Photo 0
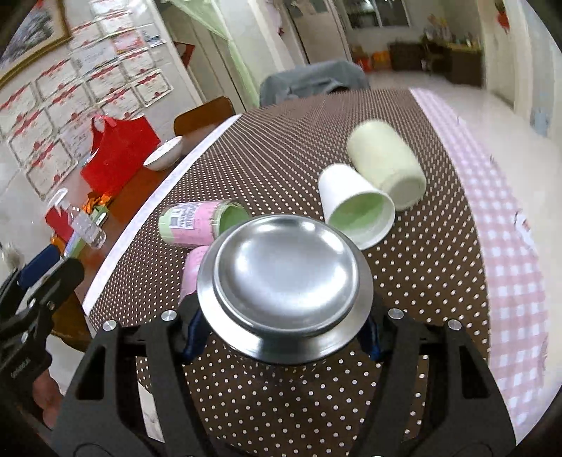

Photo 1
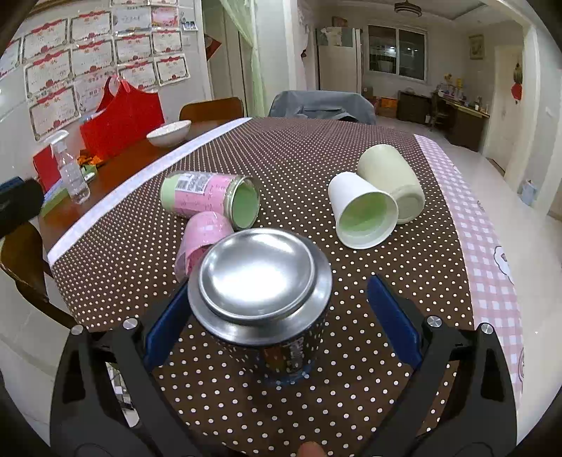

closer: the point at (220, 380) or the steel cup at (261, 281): the steel cup at (261, 281)
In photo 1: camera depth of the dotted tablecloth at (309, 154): 45.5 centimetres
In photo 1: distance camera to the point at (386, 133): 58.5 centimetres
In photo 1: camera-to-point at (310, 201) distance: 31.7 centimetres
